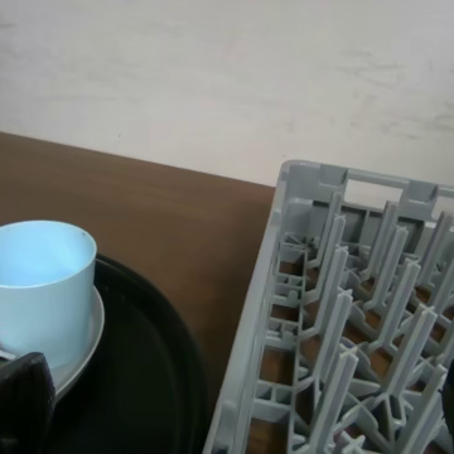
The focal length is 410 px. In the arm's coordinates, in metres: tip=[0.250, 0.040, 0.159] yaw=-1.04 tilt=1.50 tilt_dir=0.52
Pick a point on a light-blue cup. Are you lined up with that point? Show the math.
Light-blue cup: pixel (29, 260)
Spot straight below the gripper: below the picture
Offset right in the picture ≈ -0.146 m
Offset up in the picture ≈ 0.176 m
Picture right, in the arm's axes = (cos(yaw), sin(yaw)) = (cos(-1.04), sin(-1.04)) = (0.506, -0.862)
Picture up, in the arm's axes = (-sin(yaw), cos(yaw)) = (0.862, 0.506)
Move = offset right * picture right + offset up * picture up = -0.146 * (0.506, -0.862) + 0.176 * (0.862, 0.506) = (0.078, 0.215) m
New position = tip + move = (0.250, 0.040) + (0.078, 0.215) = (0.328, 0.255) m
Length of the move = sqrt(0.078^2 + 0.215^2) = 0.229 m
Lined up (within 0.02 m)? 0.229 >= 0.02, so no
